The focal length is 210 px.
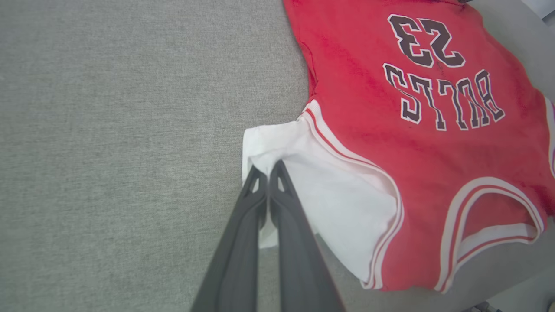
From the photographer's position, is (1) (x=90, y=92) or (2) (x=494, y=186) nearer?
(1) (x=90, y=92)

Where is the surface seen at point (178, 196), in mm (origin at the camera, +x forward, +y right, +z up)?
(149, -69, -34)

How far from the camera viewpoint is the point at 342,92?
0.193 m

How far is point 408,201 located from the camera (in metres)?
0.175

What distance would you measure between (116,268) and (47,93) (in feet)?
0.462

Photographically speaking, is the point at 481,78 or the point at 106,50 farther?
the point at 481,78

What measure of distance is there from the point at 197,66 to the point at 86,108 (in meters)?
0.090

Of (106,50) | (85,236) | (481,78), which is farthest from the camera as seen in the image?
(481,78)

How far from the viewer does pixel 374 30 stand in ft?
0.784

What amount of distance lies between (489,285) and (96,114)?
381 millimetres

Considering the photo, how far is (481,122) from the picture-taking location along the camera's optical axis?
0.725ft

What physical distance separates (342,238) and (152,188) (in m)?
0.140

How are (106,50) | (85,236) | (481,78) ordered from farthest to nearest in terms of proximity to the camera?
(481,78)
(106,50)
(85,236)

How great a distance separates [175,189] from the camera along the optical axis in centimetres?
15.0

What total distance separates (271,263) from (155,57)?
191 millimetres

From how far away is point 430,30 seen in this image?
26.3cm

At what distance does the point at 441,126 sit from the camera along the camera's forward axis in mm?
206

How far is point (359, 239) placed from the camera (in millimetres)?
155

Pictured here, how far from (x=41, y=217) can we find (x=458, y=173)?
0.334 meters

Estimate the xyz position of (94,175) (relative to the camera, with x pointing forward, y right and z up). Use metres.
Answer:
(0.142, -0.126, -0.018)

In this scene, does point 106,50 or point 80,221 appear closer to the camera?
point 80,221

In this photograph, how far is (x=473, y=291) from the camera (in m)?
0.185

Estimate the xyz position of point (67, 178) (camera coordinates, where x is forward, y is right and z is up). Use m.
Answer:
(0.138, -0.142, -0.020)
